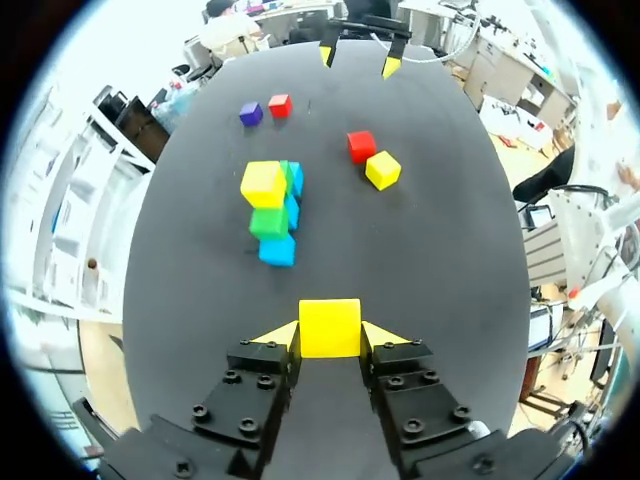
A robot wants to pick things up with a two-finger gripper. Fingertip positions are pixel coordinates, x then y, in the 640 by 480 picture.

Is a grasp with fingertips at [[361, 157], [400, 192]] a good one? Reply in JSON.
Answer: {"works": false, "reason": "blocked"}

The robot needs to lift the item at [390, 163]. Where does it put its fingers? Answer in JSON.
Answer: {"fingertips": [[361, 190], [400, 162]]}

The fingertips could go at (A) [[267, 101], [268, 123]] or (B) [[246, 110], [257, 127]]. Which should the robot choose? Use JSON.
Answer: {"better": "B", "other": "slips"}

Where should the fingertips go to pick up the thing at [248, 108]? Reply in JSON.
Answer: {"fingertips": [[256, 127], [262, 106]]}

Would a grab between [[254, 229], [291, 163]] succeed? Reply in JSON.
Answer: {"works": true}

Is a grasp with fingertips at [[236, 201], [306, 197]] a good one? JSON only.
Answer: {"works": true}

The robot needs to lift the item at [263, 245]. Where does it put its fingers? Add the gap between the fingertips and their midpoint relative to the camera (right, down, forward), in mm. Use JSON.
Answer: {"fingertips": [[237, 219], [305, 171]], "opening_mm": 82, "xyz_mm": [-57, -50, 196]}

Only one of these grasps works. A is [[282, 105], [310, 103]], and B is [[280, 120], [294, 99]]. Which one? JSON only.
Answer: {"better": "B", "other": "finger_hits_object"}

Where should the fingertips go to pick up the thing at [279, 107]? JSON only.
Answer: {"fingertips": [[268, 111], [296, 107]]}

